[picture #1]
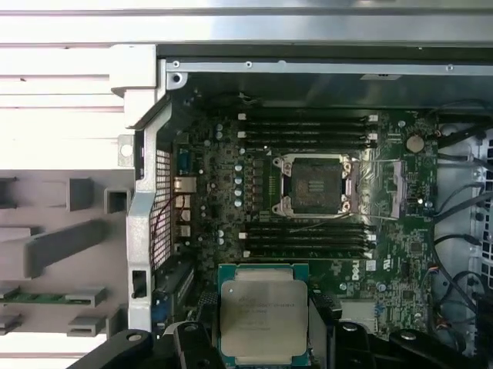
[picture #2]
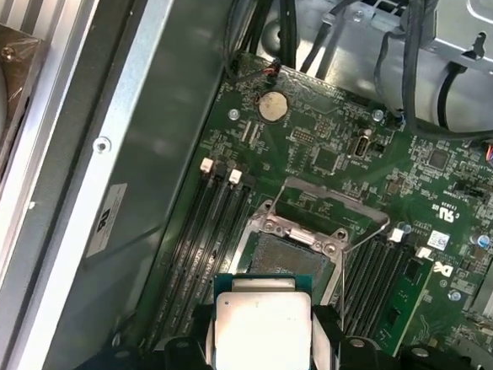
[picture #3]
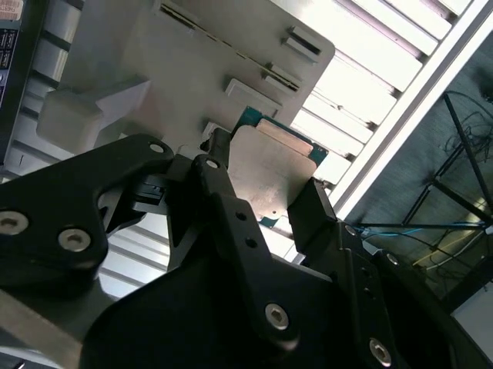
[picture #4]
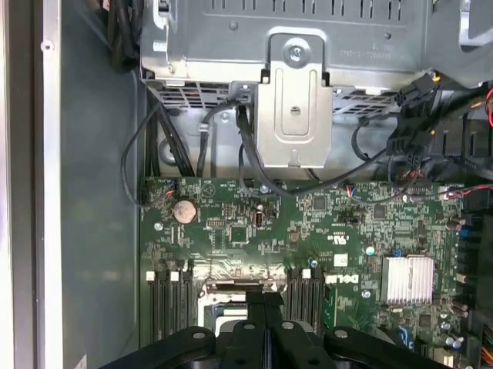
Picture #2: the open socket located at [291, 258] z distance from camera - 24 cm
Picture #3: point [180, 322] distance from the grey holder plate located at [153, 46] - 28 cm
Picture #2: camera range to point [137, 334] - 25 cm
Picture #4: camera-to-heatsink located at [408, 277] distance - 28 cm
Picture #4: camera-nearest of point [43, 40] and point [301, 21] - point [43, 40]
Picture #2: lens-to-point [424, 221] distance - 24 cm
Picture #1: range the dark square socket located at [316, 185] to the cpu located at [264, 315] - 24 cm
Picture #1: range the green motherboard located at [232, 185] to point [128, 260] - 17 cm
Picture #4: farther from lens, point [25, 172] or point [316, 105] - point [316, 105]
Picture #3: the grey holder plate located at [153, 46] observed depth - 28 cm
